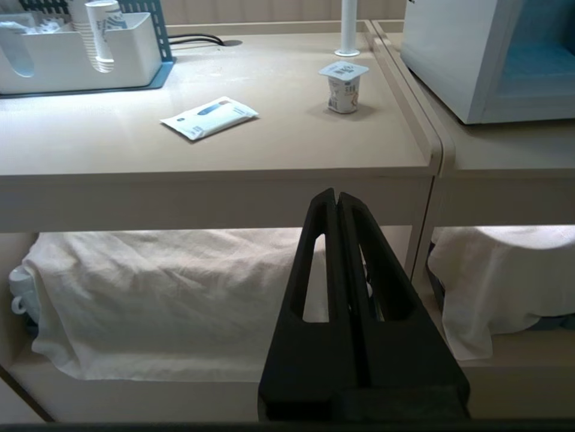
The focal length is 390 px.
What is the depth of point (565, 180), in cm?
49.7
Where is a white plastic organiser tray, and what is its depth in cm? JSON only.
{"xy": [64, 71], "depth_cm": 70.0}
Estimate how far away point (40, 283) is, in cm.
80.4
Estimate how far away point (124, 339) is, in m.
0.85
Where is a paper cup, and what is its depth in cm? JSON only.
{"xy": [343, 89], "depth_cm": 59.4}
